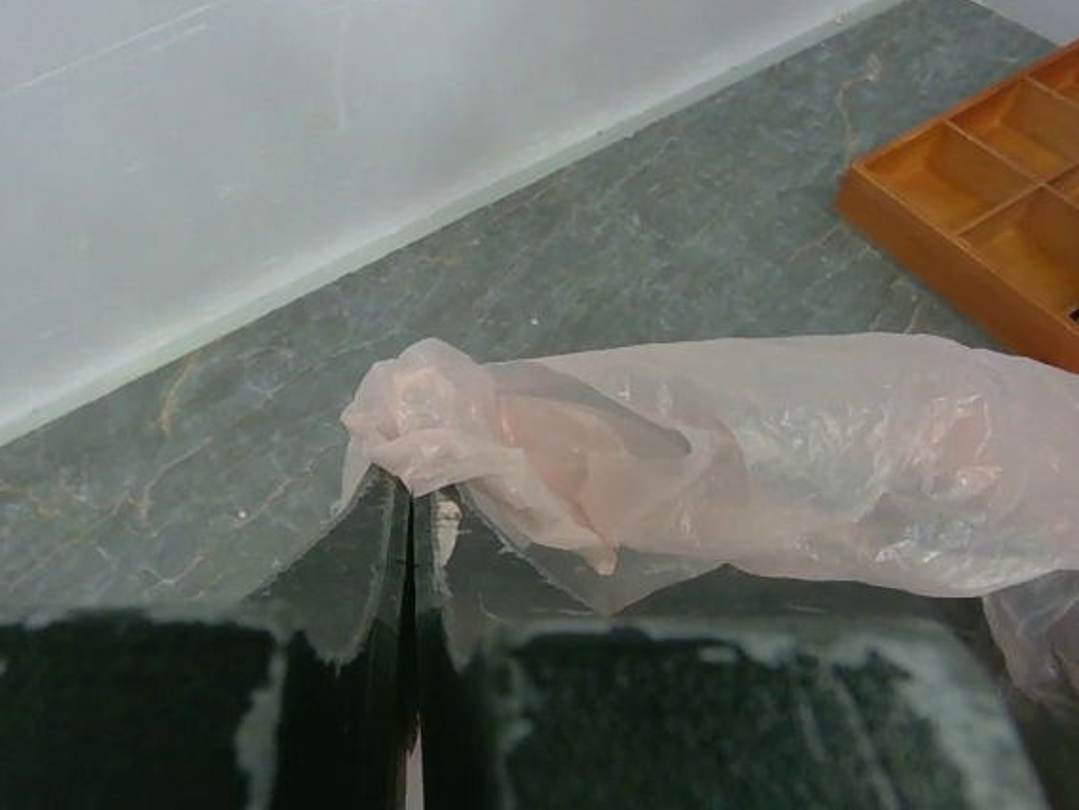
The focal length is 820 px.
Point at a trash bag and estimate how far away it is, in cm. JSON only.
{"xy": [916, 463], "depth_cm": 15.1}
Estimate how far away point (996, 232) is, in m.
0.589
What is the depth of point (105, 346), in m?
0.638
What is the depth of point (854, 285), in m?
0.599
